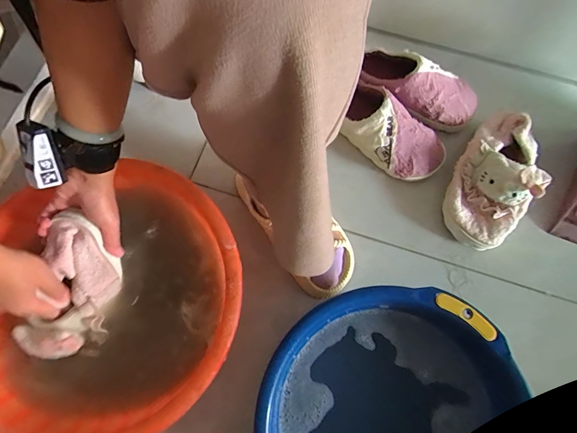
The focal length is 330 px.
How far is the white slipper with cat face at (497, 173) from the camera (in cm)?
57.1
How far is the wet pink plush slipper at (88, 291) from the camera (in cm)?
45.1
